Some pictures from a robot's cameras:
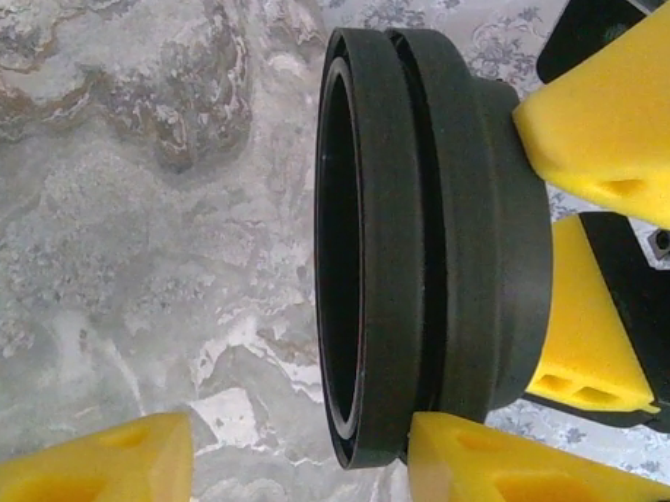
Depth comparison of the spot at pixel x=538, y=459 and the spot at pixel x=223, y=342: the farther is the spot at pixel x=223, y=342.
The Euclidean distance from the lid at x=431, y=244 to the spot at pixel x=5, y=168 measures 10.4 centimetres.
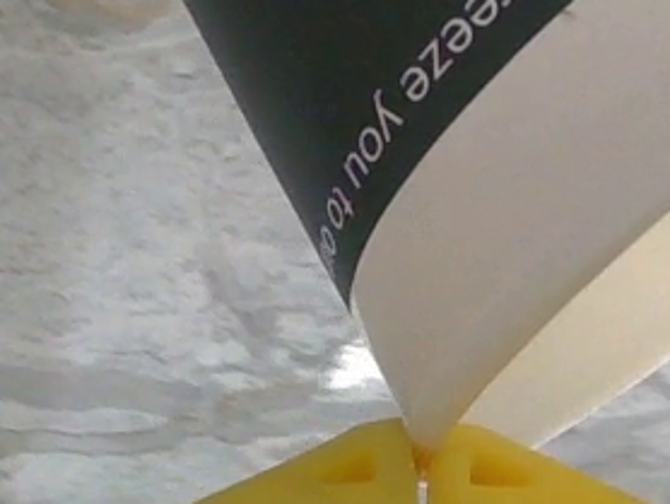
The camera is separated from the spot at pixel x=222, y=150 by 21.7 centimetres.
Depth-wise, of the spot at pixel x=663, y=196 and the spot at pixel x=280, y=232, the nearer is the spot at pixel x=663, y=196.
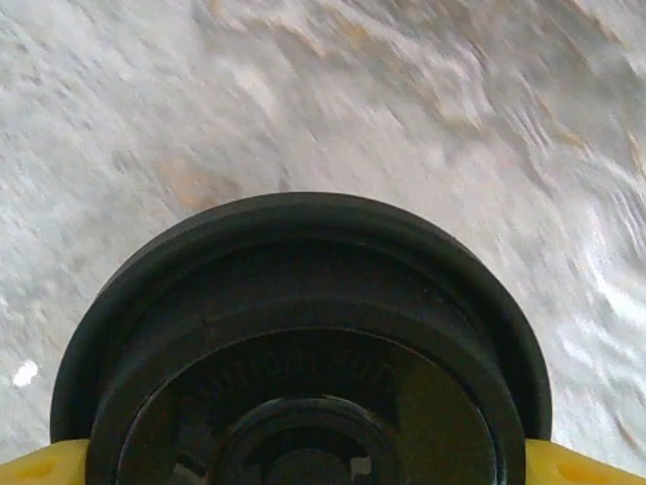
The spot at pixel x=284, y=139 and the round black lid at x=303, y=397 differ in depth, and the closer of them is the round black lid at x=303, y=397.
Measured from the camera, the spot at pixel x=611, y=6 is 19.7 centimetres away.
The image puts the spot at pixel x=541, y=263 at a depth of 20.6 centimetres.
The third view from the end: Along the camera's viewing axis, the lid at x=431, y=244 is 8.8 centimetres out.
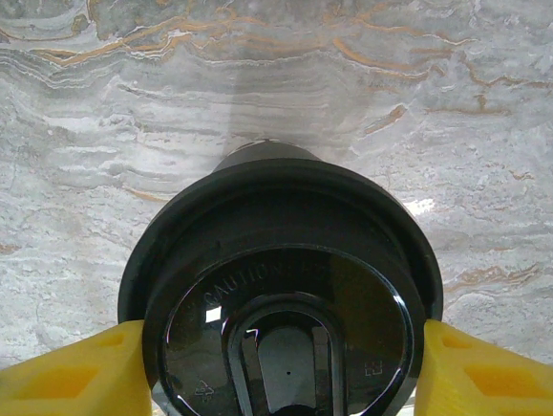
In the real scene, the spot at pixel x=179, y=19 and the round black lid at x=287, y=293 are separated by 15.4 centimetres, point to point.
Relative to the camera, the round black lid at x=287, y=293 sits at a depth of 8.3 centimetres.
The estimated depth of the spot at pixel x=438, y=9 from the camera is 18.3 centimetres.
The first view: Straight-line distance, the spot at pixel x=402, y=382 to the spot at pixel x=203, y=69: 17.4 centimetres.
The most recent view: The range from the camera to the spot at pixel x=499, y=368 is 6.9 centimetres.
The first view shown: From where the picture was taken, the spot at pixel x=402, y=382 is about 9.1 centimetres away.
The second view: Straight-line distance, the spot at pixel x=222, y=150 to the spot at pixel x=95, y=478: 9.3 centimetres.
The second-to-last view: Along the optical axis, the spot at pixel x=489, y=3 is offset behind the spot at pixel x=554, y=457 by 10.7 centimetres.
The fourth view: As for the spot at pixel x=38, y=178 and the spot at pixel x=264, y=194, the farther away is the spot at pixel x=38, y=178.
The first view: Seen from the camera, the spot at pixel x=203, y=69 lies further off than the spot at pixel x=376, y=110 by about 13.2 centimetres.
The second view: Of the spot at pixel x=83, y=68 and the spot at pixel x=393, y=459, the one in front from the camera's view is the spot at pixel x=393, y=459.
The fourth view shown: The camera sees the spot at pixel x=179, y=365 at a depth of 8.8 centimetres.
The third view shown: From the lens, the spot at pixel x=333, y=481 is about 8.6 centimetres away.
